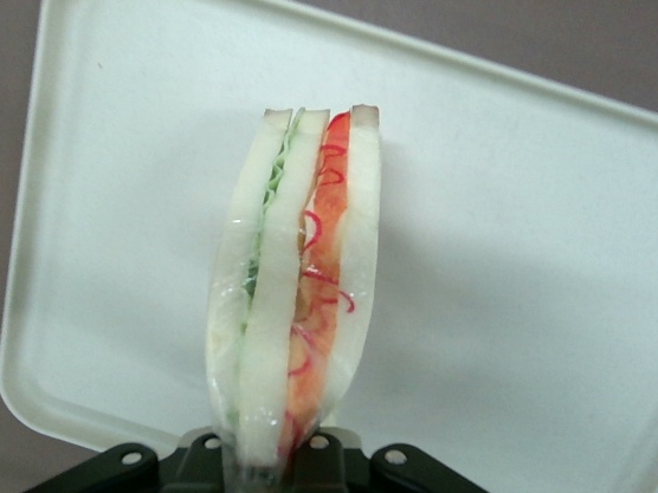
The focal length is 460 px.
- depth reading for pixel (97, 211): 0.247 m
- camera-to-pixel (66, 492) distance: 0.094 m
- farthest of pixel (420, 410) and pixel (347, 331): Pixel (420, 410)
